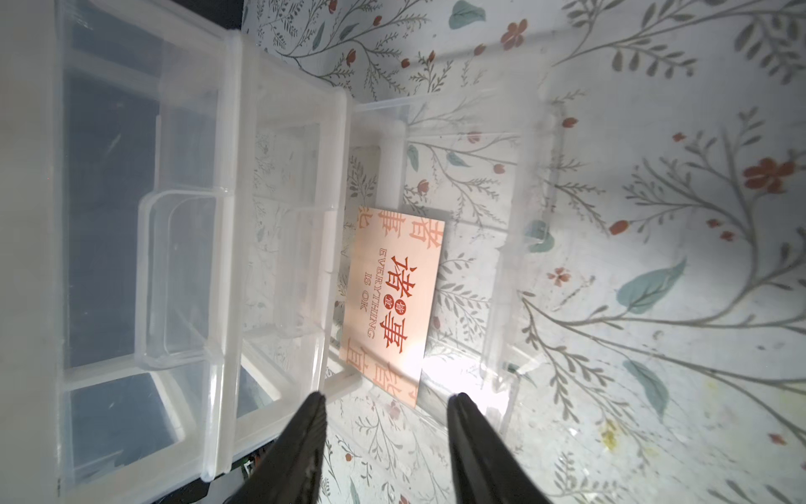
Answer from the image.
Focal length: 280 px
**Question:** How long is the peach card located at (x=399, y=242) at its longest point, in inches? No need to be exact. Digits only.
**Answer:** 6

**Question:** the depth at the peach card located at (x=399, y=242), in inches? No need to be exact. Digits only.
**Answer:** 10

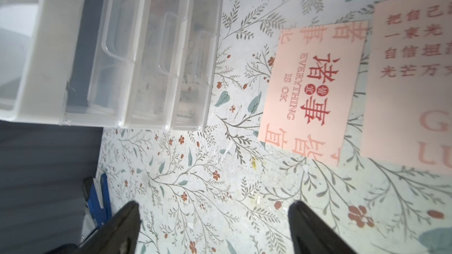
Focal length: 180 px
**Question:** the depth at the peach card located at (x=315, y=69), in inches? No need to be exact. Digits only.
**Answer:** 8

